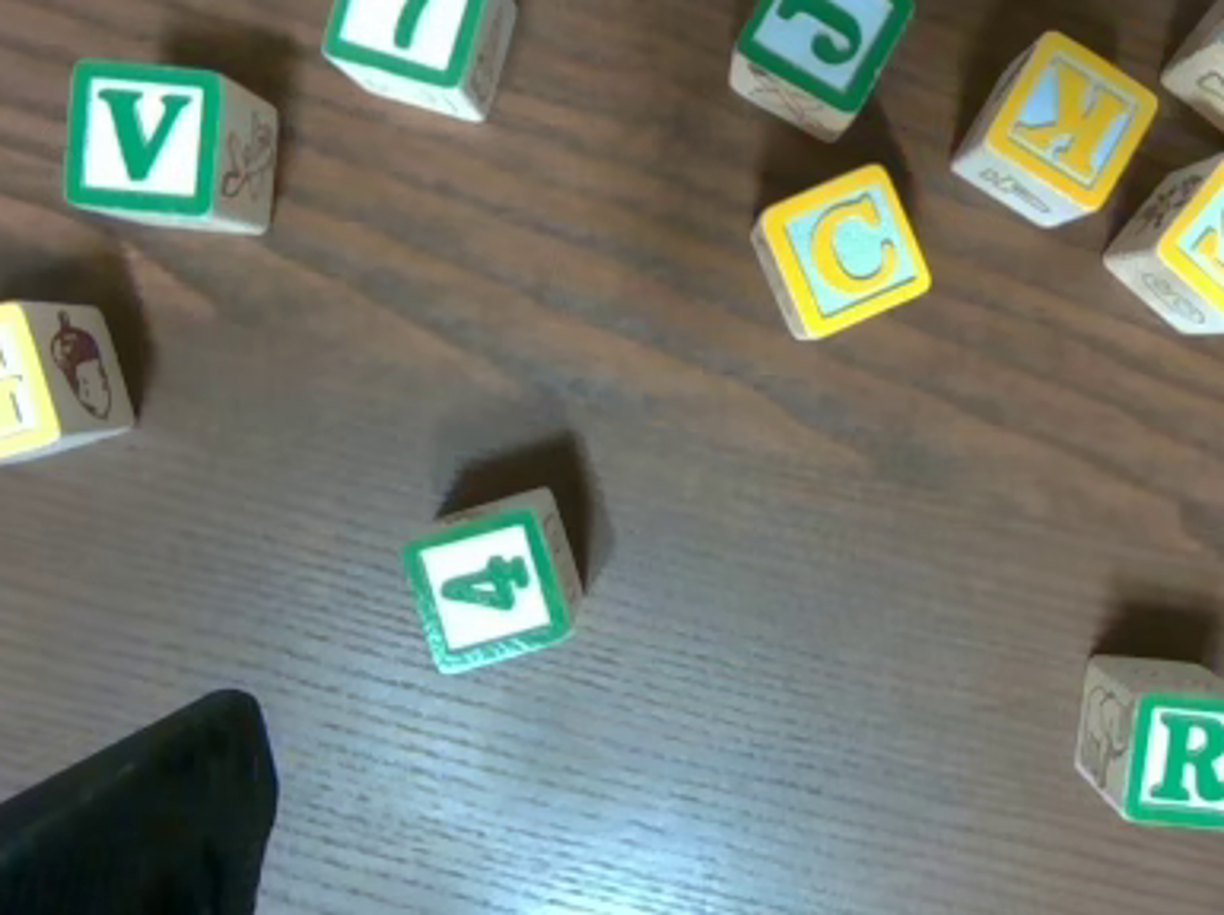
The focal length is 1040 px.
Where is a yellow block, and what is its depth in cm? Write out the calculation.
Location: (834, 239)
Edges: (771, 282), (908, 224)
Size in pixels = sqrt((908 - 771)**2 + (282 - 224)**2) = 149 px
Physical size ~ 3.2 cm
Depth = focal length * physical size / size in pixels = 1040 * 3.2 / 149 = 22.3 cm
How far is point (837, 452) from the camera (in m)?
0.254
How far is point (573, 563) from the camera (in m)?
0.247
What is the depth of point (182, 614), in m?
0.244
